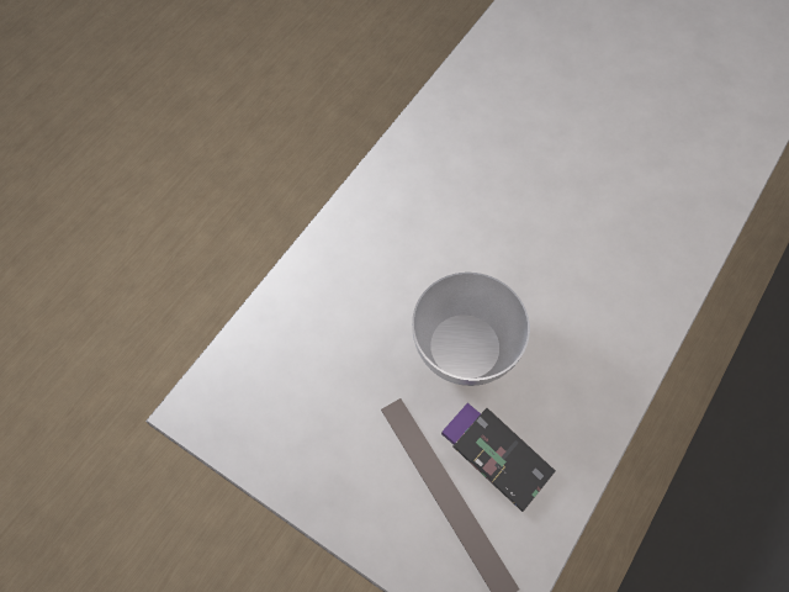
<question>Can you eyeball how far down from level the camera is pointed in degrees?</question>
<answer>64</answer>
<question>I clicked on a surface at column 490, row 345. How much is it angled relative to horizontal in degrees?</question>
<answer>0</answer>
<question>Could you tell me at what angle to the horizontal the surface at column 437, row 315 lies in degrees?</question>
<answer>60</answer>
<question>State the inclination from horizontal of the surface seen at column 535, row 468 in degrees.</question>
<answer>9</answer>
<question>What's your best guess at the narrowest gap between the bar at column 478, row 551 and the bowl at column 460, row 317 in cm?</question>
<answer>6.2</answer>
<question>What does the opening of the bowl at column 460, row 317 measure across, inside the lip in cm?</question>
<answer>15.7</answer>
